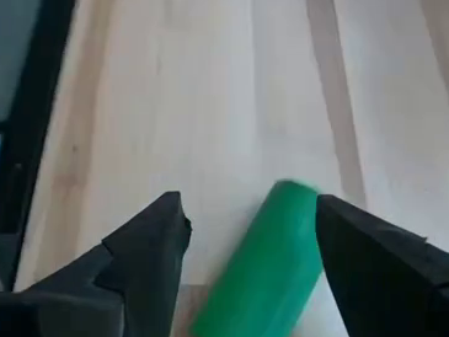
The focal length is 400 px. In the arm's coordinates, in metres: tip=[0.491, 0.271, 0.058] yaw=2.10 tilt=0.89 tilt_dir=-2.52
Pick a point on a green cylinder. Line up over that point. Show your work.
Green cylinder: pixel (263, 268)
Where the gripper would land: (254, 237)
Offset right in the image ~ 0.003 m
Offset up in the image ~ -0.010 m
Image right, in the arm's axes = (cos(yaw), sin(yaw)) = (cos(2.10), sin(2.10)) = (-0.505, 0.863)
Image up, in the arm's axes = (-sin(yaw), cos(yaw)) = (-0.863, -0.505)
Move = offset right * image right + offset up * image up = 0.003 * (-0.505, 0.863) + (-0.010) * (-0.863, -0.505) = (0.007, 0.008) m
Target = tip + move = (0.491, 0.271) + (0.007, 0.008) = (0.498, 0.279) m
Distance to move = sqrt(0.007**2 + 0.008**2) = 0.011 m
Lined up before the move (within 0.02 m)? 0.011 < 0.02, so yes
